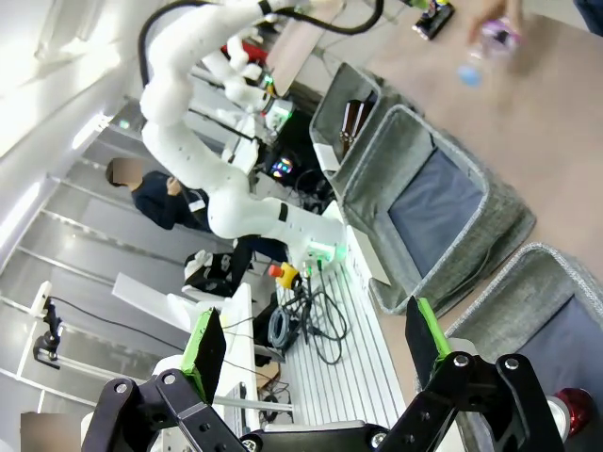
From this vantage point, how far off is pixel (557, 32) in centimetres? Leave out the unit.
37.7

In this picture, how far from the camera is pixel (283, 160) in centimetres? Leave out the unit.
239.4

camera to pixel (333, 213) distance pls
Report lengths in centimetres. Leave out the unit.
111.4

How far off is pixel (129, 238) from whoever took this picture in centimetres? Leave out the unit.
376.8

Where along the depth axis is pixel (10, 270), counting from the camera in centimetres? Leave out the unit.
240.3

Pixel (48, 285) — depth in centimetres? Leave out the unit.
52.2

